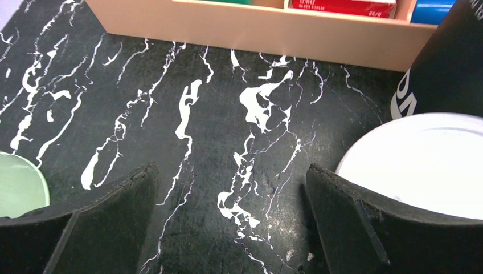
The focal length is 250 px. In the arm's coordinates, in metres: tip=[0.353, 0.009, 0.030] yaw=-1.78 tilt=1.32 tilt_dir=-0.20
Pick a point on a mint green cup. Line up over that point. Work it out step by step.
Mint green cup: pixel (24, 188)
Going straight down, the gripper lands at: (235, 176)
Error right in the image ≈ -0.135 m
Error up in the image ≈ -0.010 m
Image right, in the arm's axes = (cos(yaw), sin(yaw)) = (cos(-1.78), sin(-1.78)) = (-0.208, -0.978)
Image up, in the arm's axes = (-sin(yaw), cos(yaw)) = (0.978, -0.208)
Move = error right * image right + error up * image up = -0.135 * (-0.208, -0.978) + (-0.010) * (0.978, -0.208) = (0.018, 0.134) m
New position = tip + move = (0.353, 0.009) + (0.018, 0.134) = (0.371, 0.143) m
Length of the move = sqrt(0.018^2 + 0.134^2) = 0.135 m
Lined up to begin with (within 0.02 m)? 0.135 >= 0.02, so no
